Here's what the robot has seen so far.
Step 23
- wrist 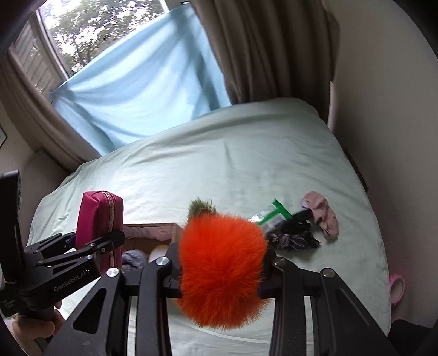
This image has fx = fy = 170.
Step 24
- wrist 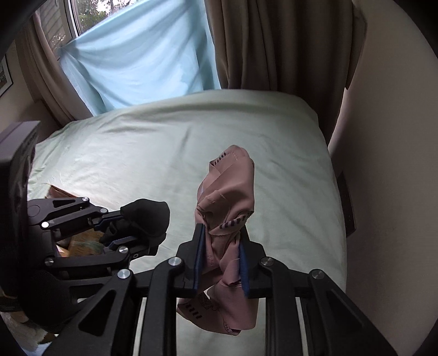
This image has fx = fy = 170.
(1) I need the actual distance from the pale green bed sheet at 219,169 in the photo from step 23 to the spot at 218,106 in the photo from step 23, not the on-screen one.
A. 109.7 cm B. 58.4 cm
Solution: B. 58.4 cm
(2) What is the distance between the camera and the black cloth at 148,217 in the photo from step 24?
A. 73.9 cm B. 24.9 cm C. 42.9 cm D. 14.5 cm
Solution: D. 14.5 cm
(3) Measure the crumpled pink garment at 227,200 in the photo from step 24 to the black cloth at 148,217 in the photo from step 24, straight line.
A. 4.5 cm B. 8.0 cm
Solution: B. 8.0 cm
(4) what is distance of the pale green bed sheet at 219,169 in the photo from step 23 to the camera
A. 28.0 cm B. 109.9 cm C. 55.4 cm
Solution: C. 55.4 cm
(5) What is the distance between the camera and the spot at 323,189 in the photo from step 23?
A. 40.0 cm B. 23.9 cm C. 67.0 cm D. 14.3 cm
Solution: A. 40.0 cm
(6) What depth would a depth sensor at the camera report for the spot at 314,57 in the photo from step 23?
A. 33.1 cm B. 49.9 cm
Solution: B. 49.9 cm
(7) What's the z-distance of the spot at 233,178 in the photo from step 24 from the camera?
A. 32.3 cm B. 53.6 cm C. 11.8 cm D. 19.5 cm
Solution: C. 11.8 cm
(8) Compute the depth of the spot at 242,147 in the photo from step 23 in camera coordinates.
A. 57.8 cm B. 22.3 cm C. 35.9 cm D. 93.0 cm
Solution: A. 57.8 cm
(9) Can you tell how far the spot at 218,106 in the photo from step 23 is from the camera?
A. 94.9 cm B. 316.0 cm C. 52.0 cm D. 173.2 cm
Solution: A. 94.9 cm
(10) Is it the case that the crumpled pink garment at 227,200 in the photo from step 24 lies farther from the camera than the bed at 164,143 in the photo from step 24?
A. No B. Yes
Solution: A. No
